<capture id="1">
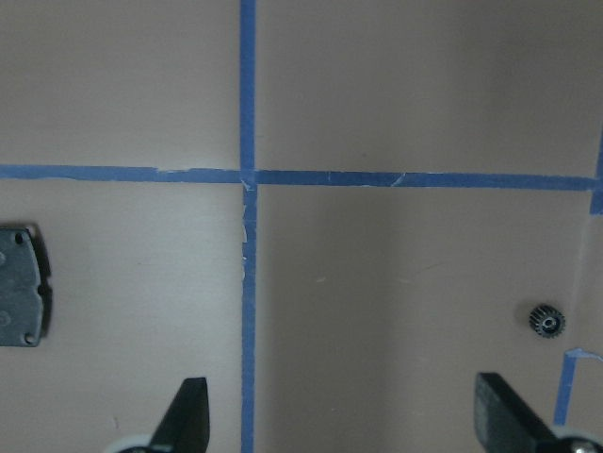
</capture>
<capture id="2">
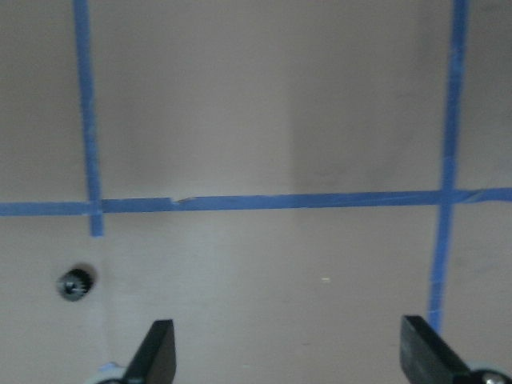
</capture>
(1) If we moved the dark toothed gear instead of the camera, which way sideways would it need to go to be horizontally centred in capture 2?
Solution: Right
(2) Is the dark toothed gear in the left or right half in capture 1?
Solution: Right
